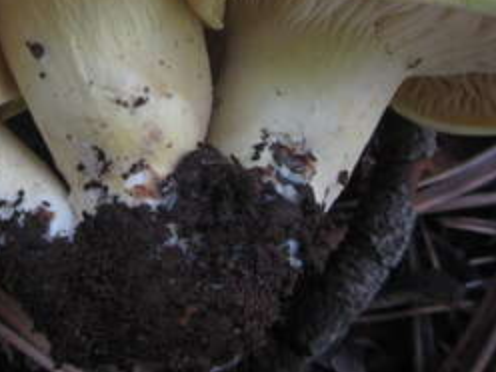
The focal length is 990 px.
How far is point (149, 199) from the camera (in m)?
0.205
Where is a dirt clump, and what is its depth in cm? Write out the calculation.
Position in the image: (169, 273)
Edges: (29, 309), (317, 225)
Size in pixels = sqrt((317 - 29)^2 + (309 - 225)^2) = 300 px
Real size: about 6.2 cm
Depth = focal length * real size / size in pixels = 990 * 6.2 / 300 = 20.5 cm
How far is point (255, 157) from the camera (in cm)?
21.2
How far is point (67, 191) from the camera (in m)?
0.218
